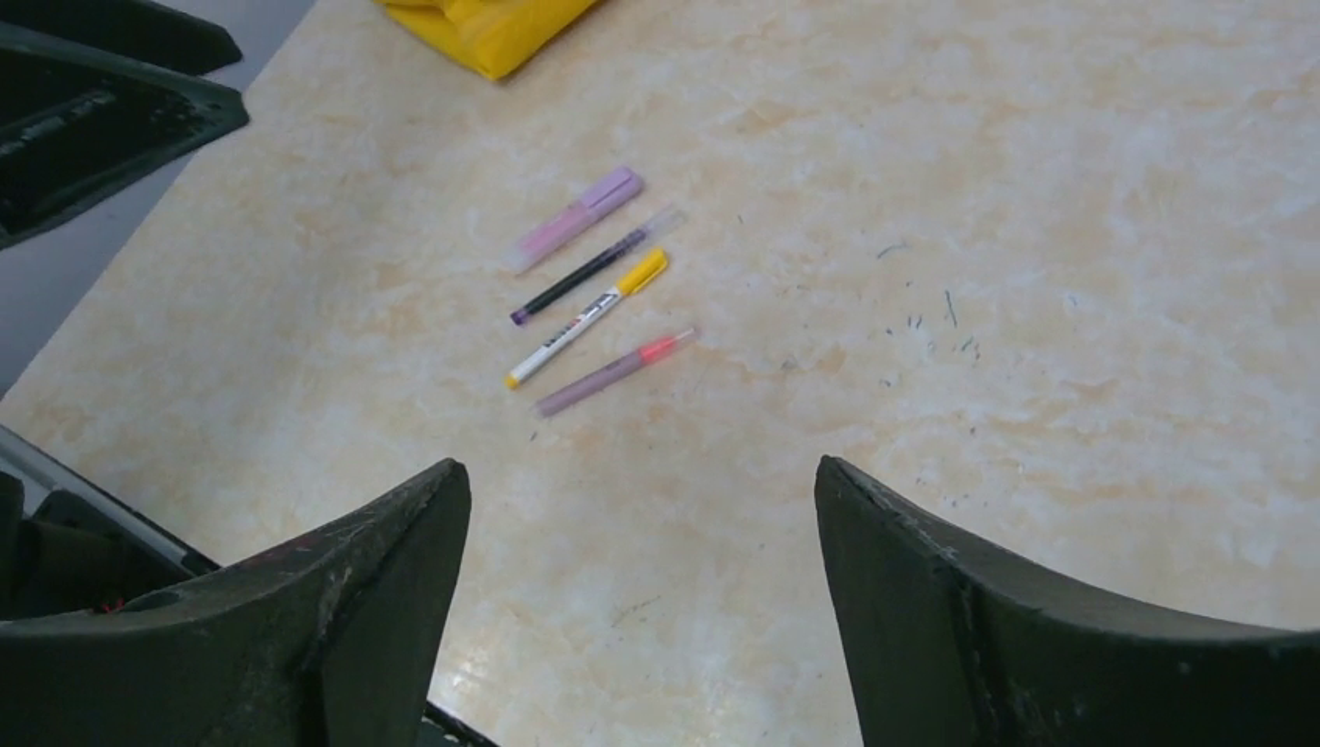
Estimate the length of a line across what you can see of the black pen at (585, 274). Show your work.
Physical span ~ 14.2 cm
Edge pixels: (516, 323), (679, 211)
Span in pixels = sqrt((679 - 516)**2 + (323 - 211)**2) = 198 px
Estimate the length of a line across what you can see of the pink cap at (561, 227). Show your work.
Physical span ~ 11.4 cm
Edge pixels: (511, 264), (636, 174)
Span in pixels = sqrt((636 - 511)**2 + (264 - 174)**2) = 154 px
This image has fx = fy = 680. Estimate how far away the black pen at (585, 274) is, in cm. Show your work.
Depth = focal length * physical span / span in pixels = 680 * 14.2 / 198 = 48.8 cm
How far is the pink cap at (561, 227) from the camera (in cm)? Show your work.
Depth = focal length * physical span / span in pixels = 680 * 11.4 / 154 = 50.3 cm
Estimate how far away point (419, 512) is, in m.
0.12
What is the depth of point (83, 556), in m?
0.44
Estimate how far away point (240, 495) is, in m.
0.48
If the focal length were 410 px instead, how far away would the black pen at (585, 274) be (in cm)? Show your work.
Depth = focal length * physical span / span in pixels = 410 * 14.2 / 198 = 29.4 cm
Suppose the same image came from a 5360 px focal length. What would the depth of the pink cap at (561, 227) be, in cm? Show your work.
Depth = focal length * physical span / span in pixels = 5360 * 11.4 / 154 = 396.8 cm
